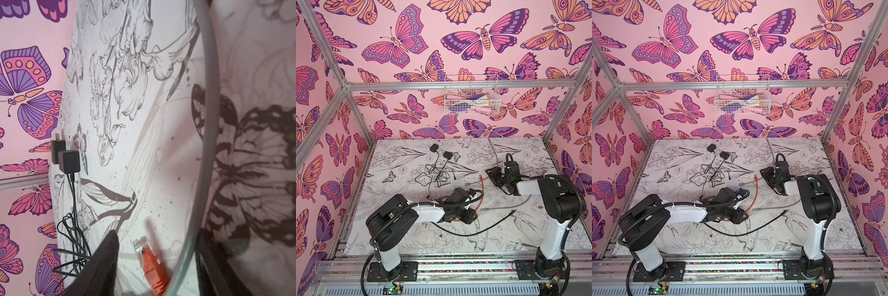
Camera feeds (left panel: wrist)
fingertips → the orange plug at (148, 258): 5.1 cm.
